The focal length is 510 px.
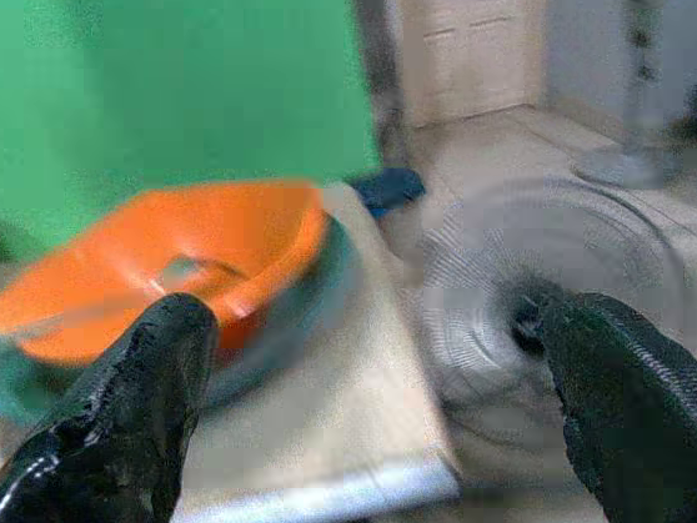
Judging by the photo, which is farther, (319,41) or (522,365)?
(522,365)

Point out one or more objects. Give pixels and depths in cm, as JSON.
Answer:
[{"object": "spoon", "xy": [54, 322], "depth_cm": 27.2}]

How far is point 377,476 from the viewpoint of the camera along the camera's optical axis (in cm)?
19.5

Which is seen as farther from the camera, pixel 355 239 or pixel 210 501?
pixel 355 239

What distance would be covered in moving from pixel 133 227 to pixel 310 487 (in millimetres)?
232

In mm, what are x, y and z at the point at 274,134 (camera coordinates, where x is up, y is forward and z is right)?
(113, 451, -66)

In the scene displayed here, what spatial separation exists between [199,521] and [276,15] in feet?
1.20

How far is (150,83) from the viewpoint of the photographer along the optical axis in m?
0.42

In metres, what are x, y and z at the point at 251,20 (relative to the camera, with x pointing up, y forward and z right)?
(0.192, 0.405, -0.077)

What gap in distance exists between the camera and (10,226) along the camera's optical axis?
1.509ft

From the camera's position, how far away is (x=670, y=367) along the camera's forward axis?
0.07 metres

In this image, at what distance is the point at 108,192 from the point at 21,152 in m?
0.07

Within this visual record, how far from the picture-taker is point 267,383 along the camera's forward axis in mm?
249

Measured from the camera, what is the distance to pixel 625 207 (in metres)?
0.73

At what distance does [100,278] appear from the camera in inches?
12.60

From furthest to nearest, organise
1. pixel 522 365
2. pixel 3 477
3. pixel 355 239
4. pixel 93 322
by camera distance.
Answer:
pixel 522 365
pixel 355 239
pixel 93 322
pixel 3 477

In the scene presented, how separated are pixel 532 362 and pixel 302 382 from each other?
58.6cm

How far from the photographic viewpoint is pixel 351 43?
1.390 feet
